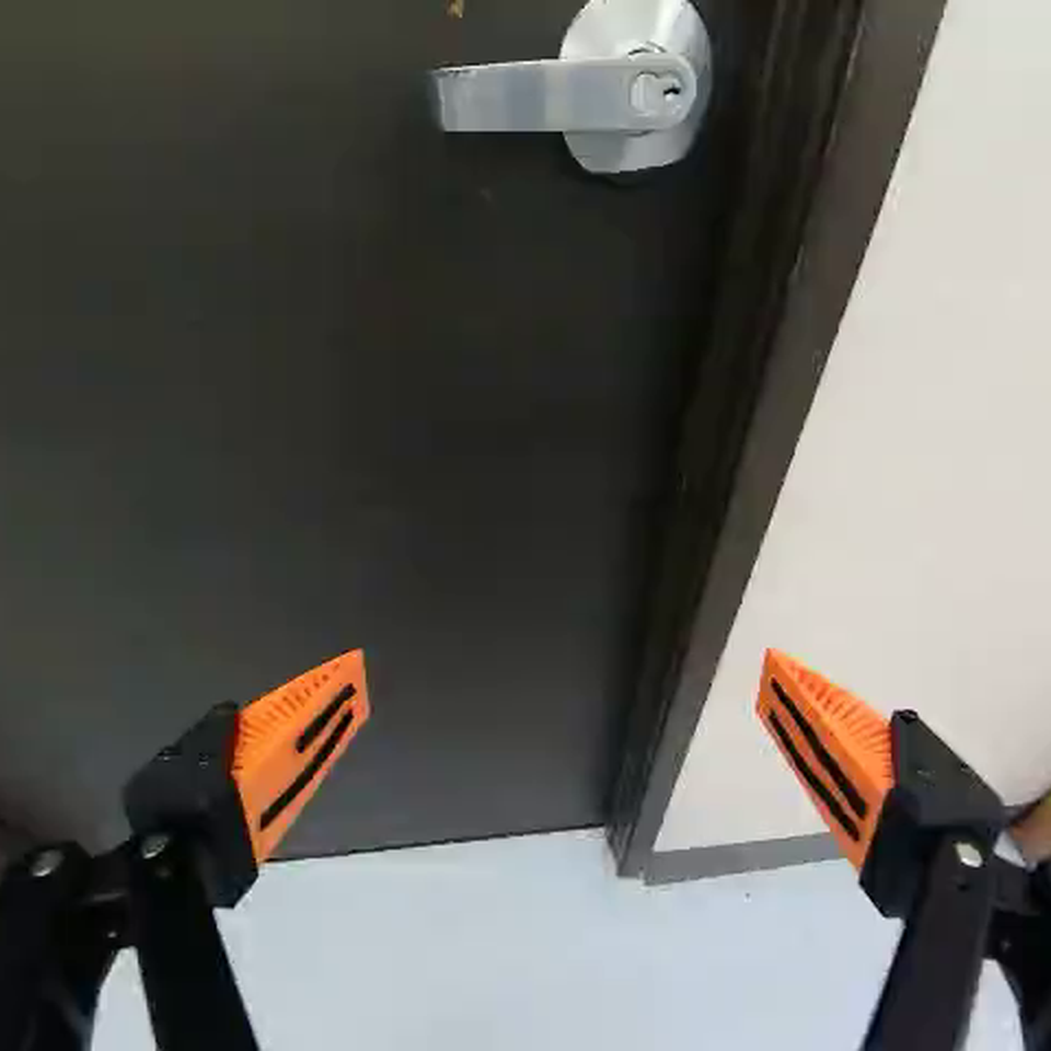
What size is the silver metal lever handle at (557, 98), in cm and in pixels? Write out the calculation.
Physical size ≈ 12.3 cm
Edge pixels: (436, 107), (698, 88)
Apparent size = √((698 - 436)² + (107 - 88)²) = 263 px
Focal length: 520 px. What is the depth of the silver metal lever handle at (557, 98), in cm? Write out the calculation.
Depth = focal length × physical size / apparent size = 520 × 12.3 / 263 = 24.3 cm
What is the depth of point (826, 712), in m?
0.141
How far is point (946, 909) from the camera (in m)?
0.092
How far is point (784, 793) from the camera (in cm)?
72.5
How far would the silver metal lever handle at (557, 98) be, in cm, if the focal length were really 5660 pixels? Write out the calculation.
Depth = focal length × physical size / apparent size = 5660 × 12.3 / 263 = 264.7 cm
